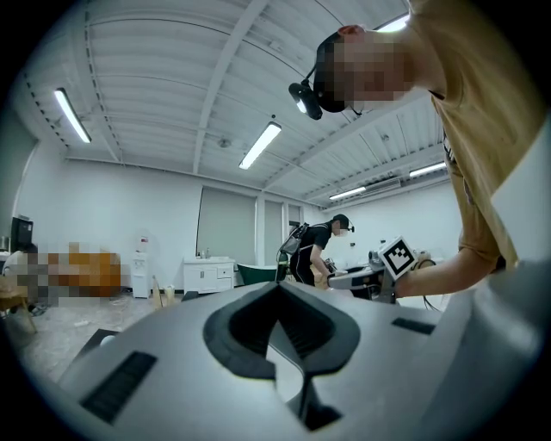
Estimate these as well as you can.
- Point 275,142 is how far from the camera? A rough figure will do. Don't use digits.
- seven feet
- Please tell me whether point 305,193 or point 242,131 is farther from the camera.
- point 305,193
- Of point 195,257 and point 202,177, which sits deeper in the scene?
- point 202,177
